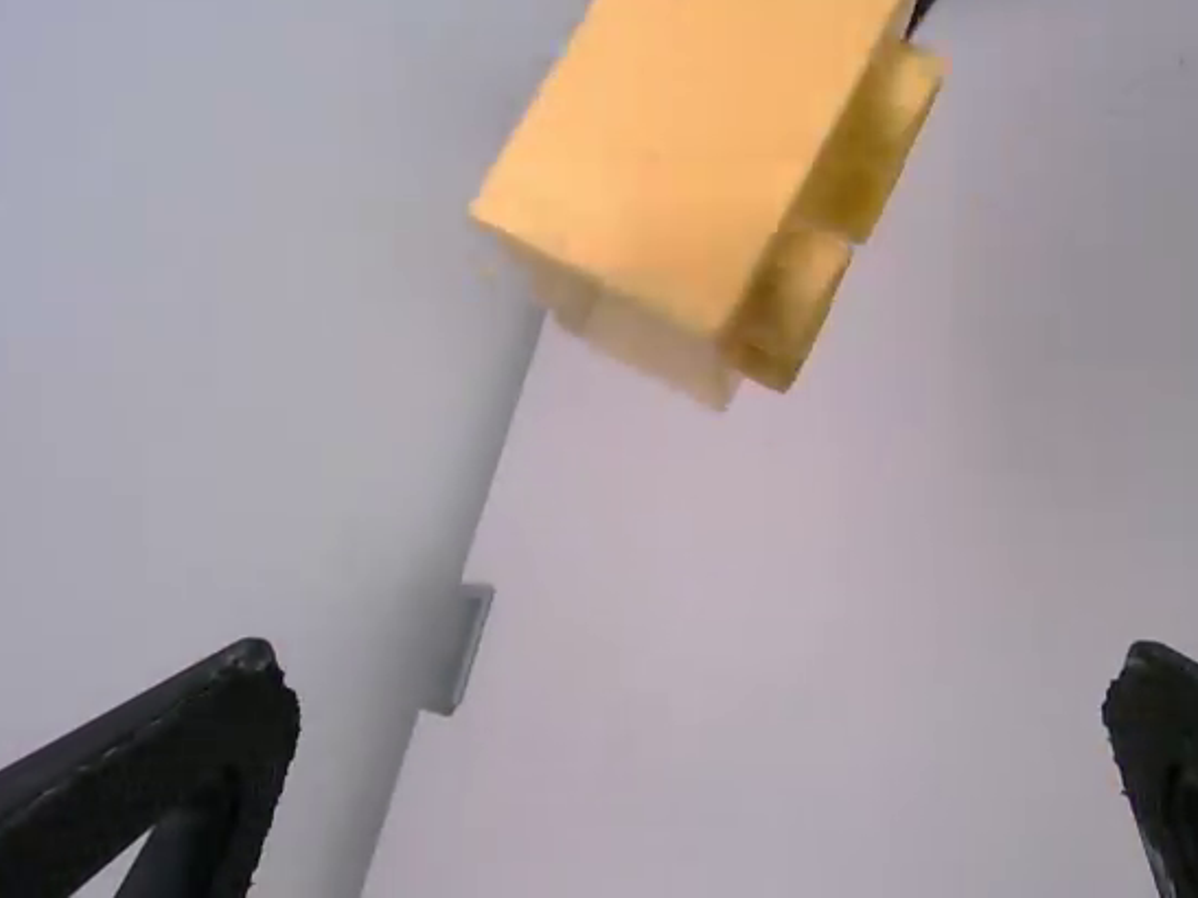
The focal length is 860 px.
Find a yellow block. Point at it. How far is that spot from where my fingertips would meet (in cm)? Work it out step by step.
Where the fingertips would meet: at (695, 690), depth ≈ 9.5 cm
Yellow block: at (719, 132), depth ≈ 5.6 cm
Ahead = object depth - fingertip depth = 5.6 - 9.5 = -3.9 cm
Right of the fingertips ≈ 0.1 cm
Down from the fingertips ≈ -5.1 cm
Straight-line distance = √(ahead² + right² + down²) = √((-3.9)² + 0.1² + (-5.1)²) = 6.4 cm
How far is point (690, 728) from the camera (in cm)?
33.5
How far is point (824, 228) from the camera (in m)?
0.066
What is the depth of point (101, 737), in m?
0.069
